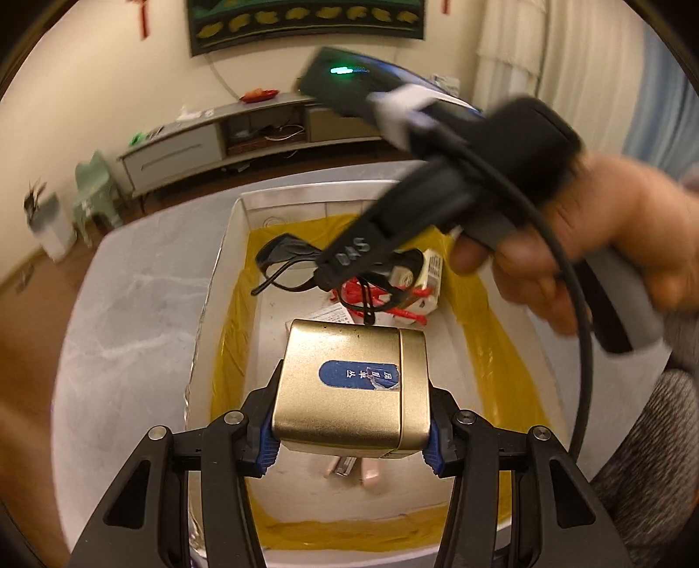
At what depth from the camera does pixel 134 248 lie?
396 mm

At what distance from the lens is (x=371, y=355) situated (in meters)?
0.092

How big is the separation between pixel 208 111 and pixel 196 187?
20.03 inches

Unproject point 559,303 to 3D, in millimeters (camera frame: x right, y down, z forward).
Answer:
(84, 3, 84)

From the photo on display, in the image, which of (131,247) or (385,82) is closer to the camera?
(385,82)

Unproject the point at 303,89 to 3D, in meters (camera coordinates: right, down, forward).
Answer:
(-0.022, -0.097, 0.097)

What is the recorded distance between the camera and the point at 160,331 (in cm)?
28.9

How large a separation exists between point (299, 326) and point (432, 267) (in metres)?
0.216

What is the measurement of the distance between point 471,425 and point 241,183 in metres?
1.652

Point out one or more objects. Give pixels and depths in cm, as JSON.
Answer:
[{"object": "white staple box", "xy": [331, 313], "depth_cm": 29.1}, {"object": "gold tin", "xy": [351, 388], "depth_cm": 8.4}]

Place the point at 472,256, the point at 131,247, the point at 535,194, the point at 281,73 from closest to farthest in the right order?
the point at 535,194 < the point at 472,256 < the point at 131,247 < the point at 281,73

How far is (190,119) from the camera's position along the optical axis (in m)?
1.097

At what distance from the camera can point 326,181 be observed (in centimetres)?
49.6

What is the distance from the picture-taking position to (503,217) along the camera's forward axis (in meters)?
0.083

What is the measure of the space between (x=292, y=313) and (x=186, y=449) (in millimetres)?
249

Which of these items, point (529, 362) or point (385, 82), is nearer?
point (385, 82)

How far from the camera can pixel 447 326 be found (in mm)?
294

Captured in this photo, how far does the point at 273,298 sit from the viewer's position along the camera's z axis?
0.319 metres
